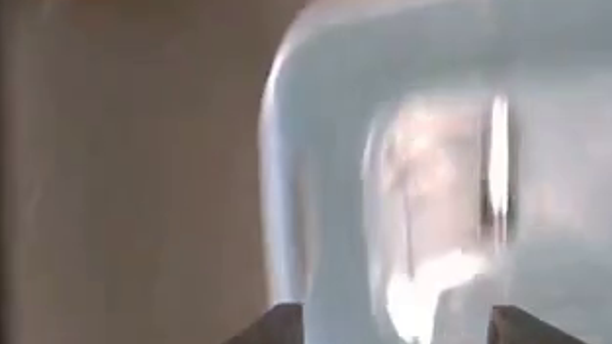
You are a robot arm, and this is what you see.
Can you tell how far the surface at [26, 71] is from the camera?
Estimated at 32.9 cm.
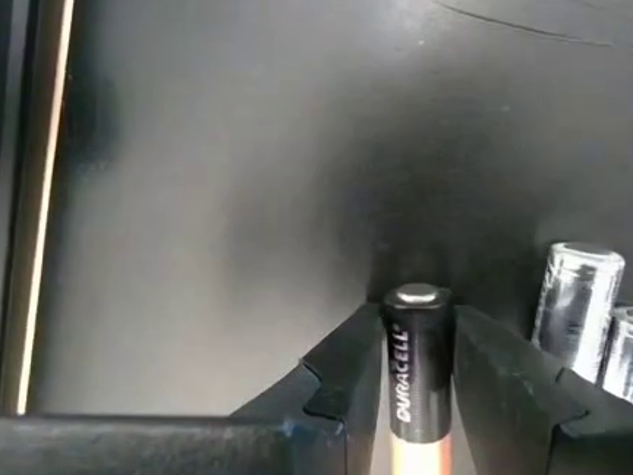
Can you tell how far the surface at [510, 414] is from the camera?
Estimated at 6.7 cm.
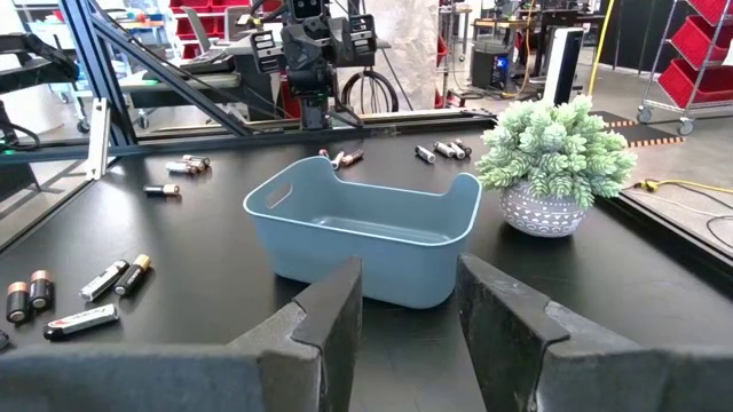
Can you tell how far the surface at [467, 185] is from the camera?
Estimated at 37.7 cm.
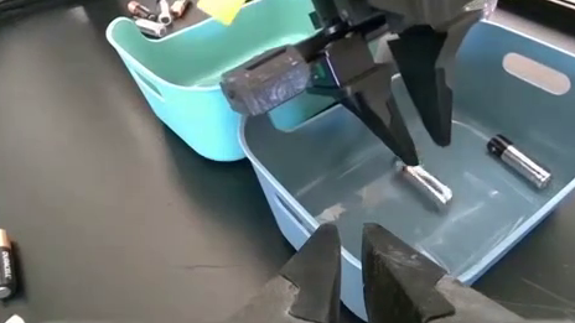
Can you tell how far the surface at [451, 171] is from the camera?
Estimated at 28.0 cm.
